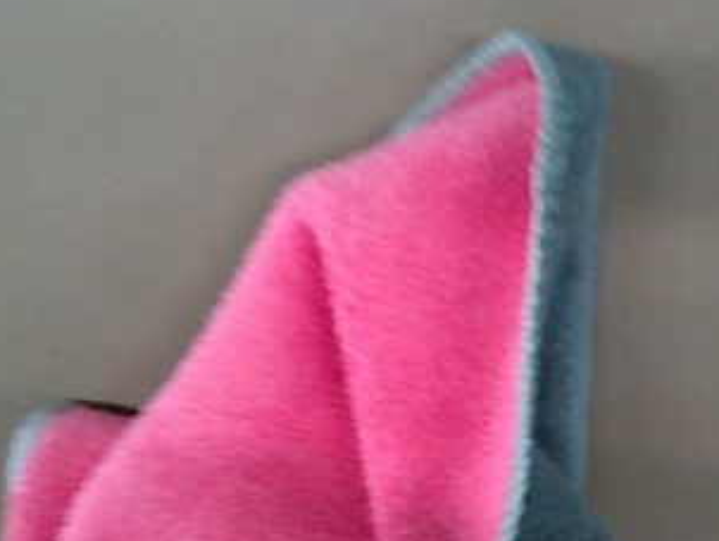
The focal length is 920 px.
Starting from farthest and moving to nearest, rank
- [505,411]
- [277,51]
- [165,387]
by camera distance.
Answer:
[165,387], [277,51], [505,411]

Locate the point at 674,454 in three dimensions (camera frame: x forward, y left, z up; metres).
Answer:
(0.212, -0.076, -0.044)

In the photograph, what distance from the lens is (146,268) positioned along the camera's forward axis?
224mm

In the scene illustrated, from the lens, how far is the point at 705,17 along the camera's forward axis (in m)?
0.18

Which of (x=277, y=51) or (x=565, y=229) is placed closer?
(x=565, y=229)

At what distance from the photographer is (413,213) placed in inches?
7.34

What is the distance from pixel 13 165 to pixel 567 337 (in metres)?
0.13

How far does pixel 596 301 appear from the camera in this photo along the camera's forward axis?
206mm

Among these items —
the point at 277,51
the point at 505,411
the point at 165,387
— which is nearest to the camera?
the point at 505,411

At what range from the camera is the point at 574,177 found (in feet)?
0.61

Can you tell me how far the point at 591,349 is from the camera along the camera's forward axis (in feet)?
0.69

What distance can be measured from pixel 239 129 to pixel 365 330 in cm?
5.4

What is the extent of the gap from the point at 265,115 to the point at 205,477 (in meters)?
0.08

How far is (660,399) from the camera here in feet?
0.69

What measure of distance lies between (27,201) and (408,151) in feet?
0.30

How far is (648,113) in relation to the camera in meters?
0.19

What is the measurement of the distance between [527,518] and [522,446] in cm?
2.8

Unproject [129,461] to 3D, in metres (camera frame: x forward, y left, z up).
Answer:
(0.216, 0.052, -0.044)

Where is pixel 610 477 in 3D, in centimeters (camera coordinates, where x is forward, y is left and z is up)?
(21.7, -6.2, -5.1)

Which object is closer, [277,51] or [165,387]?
[277,51]

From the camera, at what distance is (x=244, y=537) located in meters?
0.21

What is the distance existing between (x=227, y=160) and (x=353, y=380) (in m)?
0.06

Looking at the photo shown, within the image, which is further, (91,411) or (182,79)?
(91,411)
